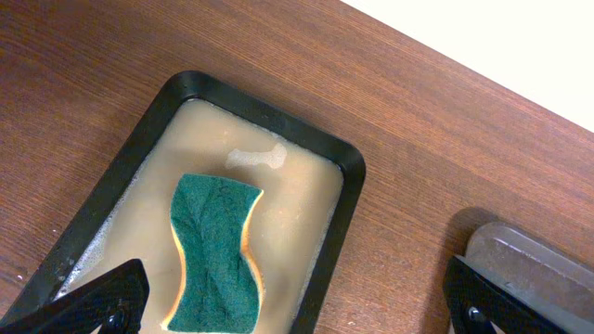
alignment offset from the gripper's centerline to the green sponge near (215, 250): Left by 61 mm, down by 84 mm.
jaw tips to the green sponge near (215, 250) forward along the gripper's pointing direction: 106 mm.
